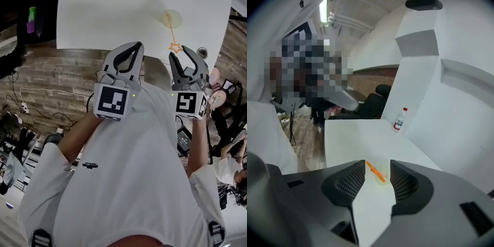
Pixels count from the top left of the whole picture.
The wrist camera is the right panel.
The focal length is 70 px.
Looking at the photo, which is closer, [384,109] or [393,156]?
[393,156]

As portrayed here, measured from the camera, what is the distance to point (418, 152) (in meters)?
0.45

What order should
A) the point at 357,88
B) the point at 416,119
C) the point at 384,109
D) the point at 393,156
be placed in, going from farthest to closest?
the point at 357,88 → the point at 384,109 → the point at 416,119 → the point at 393,156

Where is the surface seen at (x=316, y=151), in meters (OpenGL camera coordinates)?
(-1.055, -0.539, -1.214)

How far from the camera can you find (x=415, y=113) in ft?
1.60

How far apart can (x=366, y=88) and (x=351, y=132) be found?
1279 millimetres

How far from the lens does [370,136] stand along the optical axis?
0.50 m

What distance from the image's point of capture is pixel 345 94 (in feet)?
0.40

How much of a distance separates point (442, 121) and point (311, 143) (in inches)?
82.31

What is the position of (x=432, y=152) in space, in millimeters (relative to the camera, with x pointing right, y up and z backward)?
(529, -249, -477)

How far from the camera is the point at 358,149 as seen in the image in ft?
1.27

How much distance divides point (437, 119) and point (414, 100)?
0.823 feet

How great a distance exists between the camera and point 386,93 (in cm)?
89.8

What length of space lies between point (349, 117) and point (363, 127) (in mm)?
277

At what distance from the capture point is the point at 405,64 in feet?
1.68

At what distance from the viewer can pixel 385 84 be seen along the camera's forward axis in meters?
0.95

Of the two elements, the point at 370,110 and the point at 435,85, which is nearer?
the point at 435,85
